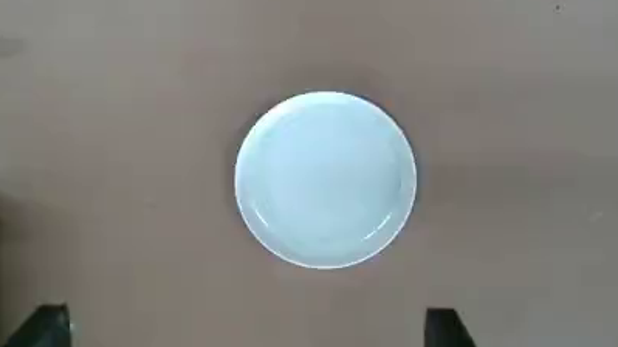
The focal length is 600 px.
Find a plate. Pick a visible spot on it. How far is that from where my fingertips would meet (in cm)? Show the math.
Where the fingertips would meet: pixel (251, 316), depth ≈ 15.6 cm
Plate: pixel (327, 174), depth ≈ 62.2 cm
Ahead = object depth - fingertip depth = 62.2 - 15.6 = 46.6 cm
Right of the fingertips ≈ 5.4 cm
Down from the fingertips ≈ 0.4 cm
Straight-line distance = sqrt(ahead^2 + right^2 + down^2) = sqrt(46.6^2 + 5.4^2 + 0.4^2) = 46.9 cm
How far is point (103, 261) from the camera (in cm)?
64.7
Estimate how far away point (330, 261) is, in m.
0.627
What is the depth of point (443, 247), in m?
0.638
